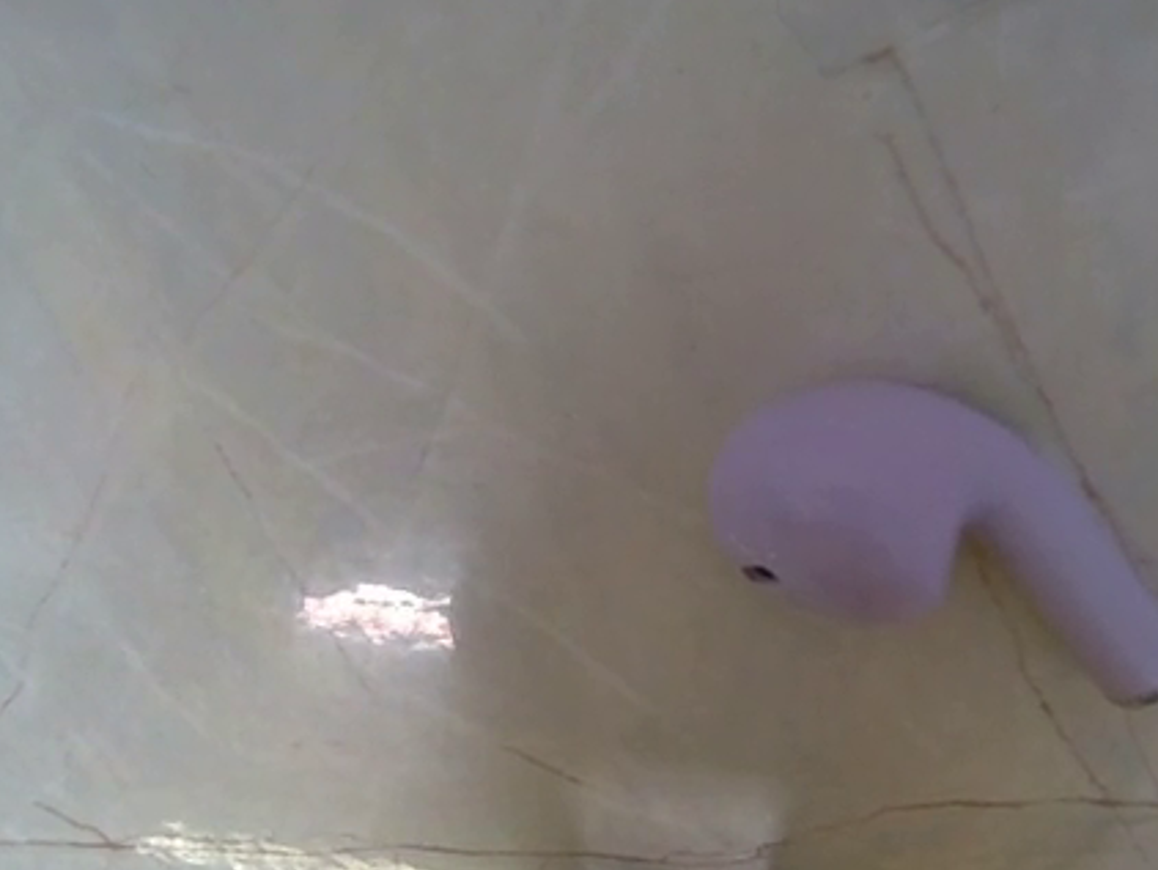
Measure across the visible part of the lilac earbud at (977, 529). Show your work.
Real span ≈ 2.8 cm
Edges: (719, 453), (1142, 579)
Apparent span = sqrt((1142 - 719)^2 + (579 - 453)^2) = 441 px
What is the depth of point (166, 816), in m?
0.096
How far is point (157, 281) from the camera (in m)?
0.073
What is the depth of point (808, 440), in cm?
6.2
